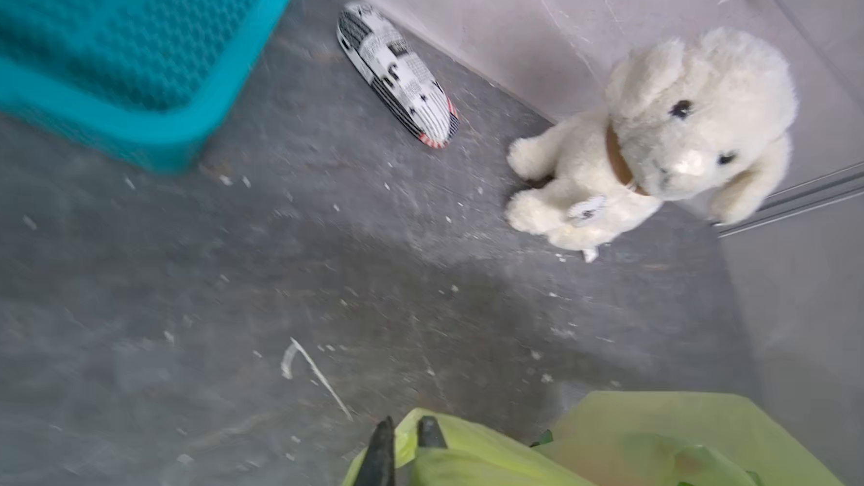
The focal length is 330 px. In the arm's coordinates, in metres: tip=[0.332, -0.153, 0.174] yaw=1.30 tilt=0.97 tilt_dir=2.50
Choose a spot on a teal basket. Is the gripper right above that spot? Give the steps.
Teal basket: pixel (120, 61)
Spot straight below the gripper: (297, 421)
Offset right in the image: about -0.157 m
Offset up in the image: about 0.226 m
Image right, in the arm's axes = (cos(yaw), sin(yaw)) = (cos(1.30), sin(1.30)) = (0.267, 0.964)
Image up, in the arm's axes = (-sin(yaw), cos(yaw)) = (-0.964, 0.267)
Move = offset right * image right + offset up * image up = -0.157 * (0.267, 0.964) + 0.226 * (-0.964, 0.267) = (-0.260, -0.091) m
Goal = tip + move = (0.332, -0.153) + (-0.260, -0.091) = (0.072, -0.244) m
Distance to move = sqrt((-0.260)^2 + (-0.091)^2) = 0.275 m
Lined up (within 0.02 m)? 0.275 >= 0.02, so no
